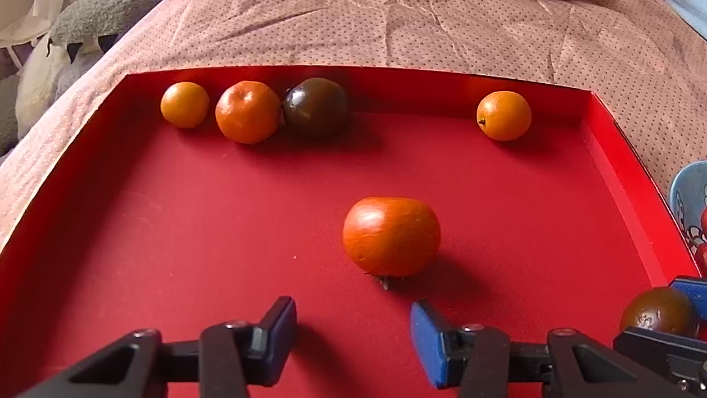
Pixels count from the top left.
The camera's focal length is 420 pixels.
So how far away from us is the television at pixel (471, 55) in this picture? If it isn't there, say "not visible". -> not visible
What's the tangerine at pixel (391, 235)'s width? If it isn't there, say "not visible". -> ~4.0 cm.
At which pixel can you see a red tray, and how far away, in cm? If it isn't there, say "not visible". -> (122, 221), 20.5 cm
